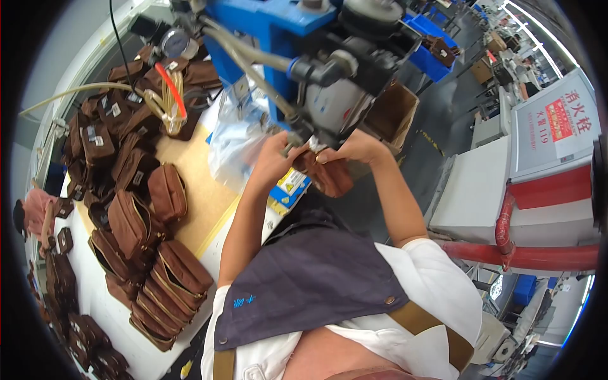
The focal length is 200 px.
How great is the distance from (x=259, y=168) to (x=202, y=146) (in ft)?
1.289

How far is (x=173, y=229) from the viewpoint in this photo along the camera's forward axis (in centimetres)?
50.0

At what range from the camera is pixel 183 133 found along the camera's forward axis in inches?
21.11

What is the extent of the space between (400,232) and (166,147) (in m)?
0.765

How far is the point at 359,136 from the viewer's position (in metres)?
0.344

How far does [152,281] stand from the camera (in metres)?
0.392

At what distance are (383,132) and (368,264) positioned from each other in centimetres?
97.8

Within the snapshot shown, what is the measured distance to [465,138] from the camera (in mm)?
1536

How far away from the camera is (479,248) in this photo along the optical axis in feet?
2.461

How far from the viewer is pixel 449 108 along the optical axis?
1615 millimetres

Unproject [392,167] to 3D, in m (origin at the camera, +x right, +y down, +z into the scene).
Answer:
(0.166, -0.033, 0.363)

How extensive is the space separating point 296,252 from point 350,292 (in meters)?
0.134

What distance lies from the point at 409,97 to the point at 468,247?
946 millimetres

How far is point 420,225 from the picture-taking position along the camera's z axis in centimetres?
35.6

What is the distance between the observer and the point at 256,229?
1.141 feet

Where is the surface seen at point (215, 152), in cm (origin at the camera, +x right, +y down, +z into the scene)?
(-26.8, -8.8, 50.8)

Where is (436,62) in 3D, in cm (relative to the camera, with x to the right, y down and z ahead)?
(89.6, -85.7, 95.1)

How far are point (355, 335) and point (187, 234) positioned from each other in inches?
23.43
